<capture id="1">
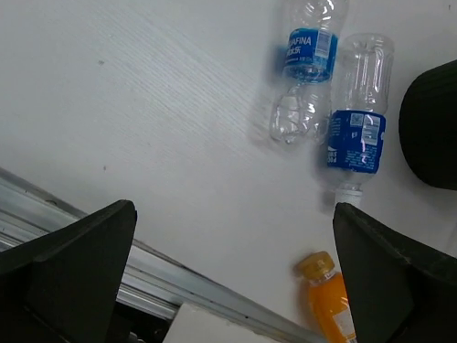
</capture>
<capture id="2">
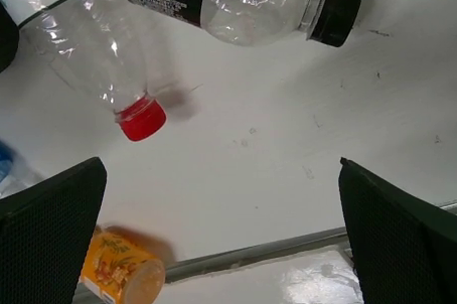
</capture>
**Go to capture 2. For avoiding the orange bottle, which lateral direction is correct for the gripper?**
right

